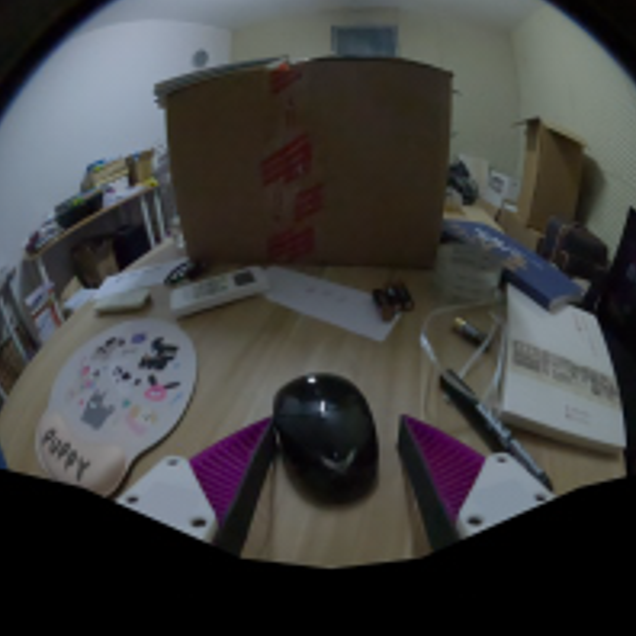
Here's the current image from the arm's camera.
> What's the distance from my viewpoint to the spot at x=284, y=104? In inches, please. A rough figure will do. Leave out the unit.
11
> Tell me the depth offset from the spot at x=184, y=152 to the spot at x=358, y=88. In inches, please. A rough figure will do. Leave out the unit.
-3
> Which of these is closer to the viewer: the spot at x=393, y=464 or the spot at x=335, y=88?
spot at x=393, y=464
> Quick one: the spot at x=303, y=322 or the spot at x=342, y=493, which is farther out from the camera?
spot at x=303, y=322
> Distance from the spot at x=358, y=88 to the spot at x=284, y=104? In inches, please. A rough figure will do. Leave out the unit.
4
